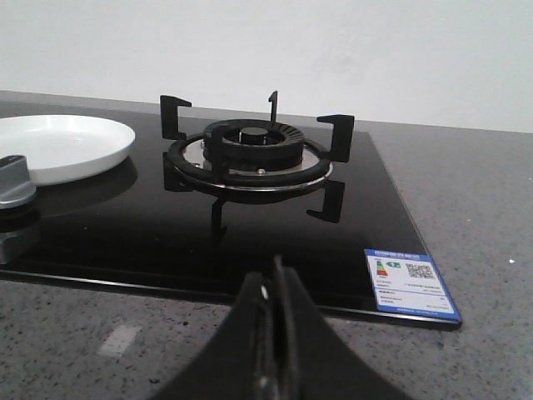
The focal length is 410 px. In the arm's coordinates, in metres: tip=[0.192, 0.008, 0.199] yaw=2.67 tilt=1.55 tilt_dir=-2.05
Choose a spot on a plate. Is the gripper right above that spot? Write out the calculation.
Plate: at (65, 147)
Spot straight below the gripper: below the image
Offset right in the image ≈ -0.220 m
Offset up in the image ≈ 0.339 m
Image right, in the arm's axes = (cos(yaw), sin(yaw)) = (cos(2.67), sin(2.67)) = (-0.891, 0.454)
Image up, in the arm's axes = (-sin(yaw), cos(yaw)) = (-0.454, -0.891)
Move = offset right × image right + offset up × image up = -0.220 × (-0.891, 0.454) + 0.339 × (-0.454, -0.891) = (0.042, -0.402) m
Goal = tip + move = (0.192, 0.008) + (0.042, -0.402) = (0.234, -0.394) m
Distance to move = √(0.042² + (-0.402)²) = 0.404 m
Lined up (within 0.02 m)? 0.404 ≥ 0.02, so no
